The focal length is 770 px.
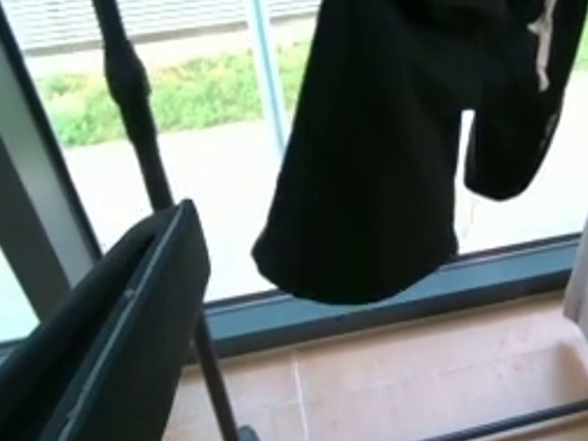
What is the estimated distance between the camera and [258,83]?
125.6 centimetres

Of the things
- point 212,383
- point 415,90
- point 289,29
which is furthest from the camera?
point 289,29

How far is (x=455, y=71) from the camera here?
614mm

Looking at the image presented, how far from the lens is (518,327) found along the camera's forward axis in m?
1.48

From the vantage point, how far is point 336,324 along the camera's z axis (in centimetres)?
150.6

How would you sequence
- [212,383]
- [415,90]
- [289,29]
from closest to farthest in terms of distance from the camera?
[415,90] → [212,383] → [289,29]

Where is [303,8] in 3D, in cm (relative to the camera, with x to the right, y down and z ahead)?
(1.8, -32.0, 118.9)

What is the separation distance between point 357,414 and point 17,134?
721 millimetres

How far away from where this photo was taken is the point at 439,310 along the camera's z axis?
4.949ft

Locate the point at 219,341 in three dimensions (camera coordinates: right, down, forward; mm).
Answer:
(-138, 231, 1503)

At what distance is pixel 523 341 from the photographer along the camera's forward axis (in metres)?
1.45

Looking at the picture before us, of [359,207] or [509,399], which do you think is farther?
[509,399]

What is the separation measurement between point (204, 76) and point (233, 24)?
9.7cm

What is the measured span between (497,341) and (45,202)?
2.755 feet

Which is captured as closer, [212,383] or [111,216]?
[212,383]

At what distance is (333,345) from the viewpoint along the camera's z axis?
1.51m

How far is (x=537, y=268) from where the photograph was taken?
1492 millimetres

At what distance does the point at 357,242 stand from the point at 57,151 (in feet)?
2.28

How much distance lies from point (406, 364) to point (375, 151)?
0.92m

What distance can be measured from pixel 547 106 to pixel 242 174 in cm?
68.0

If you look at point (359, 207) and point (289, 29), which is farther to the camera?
point (289, 29)

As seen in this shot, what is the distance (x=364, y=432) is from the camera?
135.1 cm

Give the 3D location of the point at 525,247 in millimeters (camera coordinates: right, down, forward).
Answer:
(477, 55, 1534)
